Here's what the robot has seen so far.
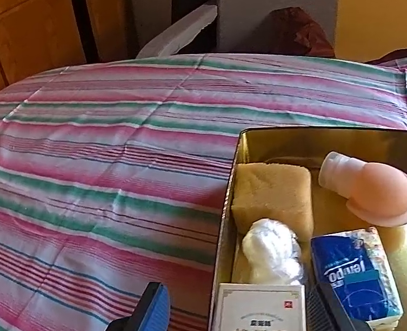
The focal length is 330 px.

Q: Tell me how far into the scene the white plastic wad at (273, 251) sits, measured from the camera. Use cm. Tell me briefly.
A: Roughly 21.6 cm.
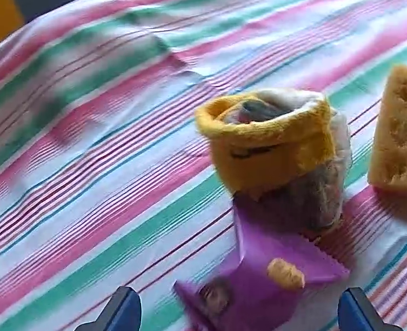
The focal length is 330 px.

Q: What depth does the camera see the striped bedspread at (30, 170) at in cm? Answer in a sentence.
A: Its depth is about 22.3 cm.
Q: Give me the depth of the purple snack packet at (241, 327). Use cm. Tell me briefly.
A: About 11.2 cm from the camera.
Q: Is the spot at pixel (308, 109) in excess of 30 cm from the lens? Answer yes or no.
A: No.
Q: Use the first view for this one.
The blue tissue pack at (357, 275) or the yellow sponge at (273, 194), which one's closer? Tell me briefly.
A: the blue tissue pack
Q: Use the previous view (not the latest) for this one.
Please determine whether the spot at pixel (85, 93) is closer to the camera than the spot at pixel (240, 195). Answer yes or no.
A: No.
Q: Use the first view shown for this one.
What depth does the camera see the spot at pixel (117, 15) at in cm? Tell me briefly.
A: 127.1 cm or so.
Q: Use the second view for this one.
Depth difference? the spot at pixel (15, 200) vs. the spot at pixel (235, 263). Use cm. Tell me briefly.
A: About 9.1 cm further away.
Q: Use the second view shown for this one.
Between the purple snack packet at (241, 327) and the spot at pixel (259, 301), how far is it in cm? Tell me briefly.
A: Roughly 1.3 cm in a straight line.
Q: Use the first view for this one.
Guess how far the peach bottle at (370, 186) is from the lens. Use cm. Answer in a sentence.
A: The camera is 24.6 cm from the peach bottle at (370, 186).
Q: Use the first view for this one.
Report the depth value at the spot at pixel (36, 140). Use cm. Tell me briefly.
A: Somewhere near 46.7 cm.
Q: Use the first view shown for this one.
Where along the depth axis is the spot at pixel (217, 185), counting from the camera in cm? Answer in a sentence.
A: I'd estimate 33.5 cm.
